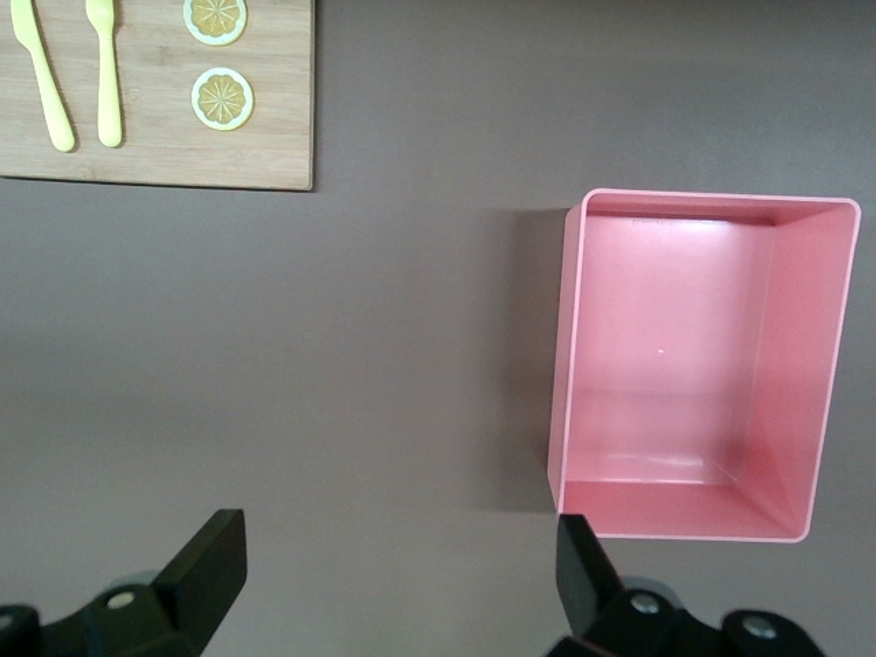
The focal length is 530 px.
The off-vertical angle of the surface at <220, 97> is 88 deg.
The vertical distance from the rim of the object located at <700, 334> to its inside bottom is 9.6cm.
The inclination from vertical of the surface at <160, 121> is 89 deg.
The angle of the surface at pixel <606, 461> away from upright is 89 deg.
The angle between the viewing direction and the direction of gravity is 10 deg.
